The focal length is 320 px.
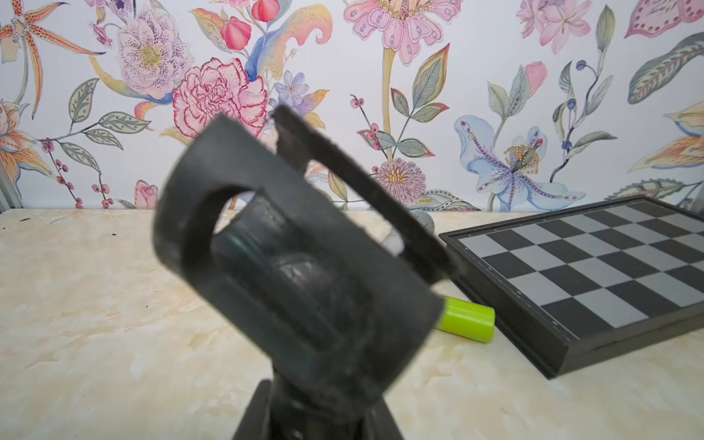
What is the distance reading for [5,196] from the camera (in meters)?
0.52

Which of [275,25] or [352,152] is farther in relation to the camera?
[352,152]

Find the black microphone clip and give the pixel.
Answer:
(313,301)

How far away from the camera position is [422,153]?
1.746 ft

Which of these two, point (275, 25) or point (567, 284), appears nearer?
point (567, 284)

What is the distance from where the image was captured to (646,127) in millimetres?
538

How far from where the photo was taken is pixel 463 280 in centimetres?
37.9

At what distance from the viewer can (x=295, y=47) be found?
1.489ft

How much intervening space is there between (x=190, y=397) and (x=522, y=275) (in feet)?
1.08

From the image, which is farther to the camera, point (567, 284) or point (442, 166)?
point (442, 166)

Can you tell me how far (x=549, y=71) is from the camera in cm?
49.4

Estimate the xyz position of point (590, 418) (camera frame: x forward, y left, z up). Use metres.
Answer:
(0.262, -0.176, -0.139)

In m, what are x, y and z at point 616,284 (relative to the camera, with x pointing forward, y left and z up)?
(0.340, -0.251, -0.058)

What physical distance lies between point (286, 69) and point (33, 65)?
405 mm

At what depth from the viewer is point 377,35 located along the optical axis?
17.80 inches

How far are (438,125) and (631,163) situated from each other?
0.31 meters

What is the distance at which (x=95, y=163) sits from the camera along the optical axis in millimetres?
518

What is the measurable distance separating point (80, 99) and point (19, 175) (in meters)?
0.21
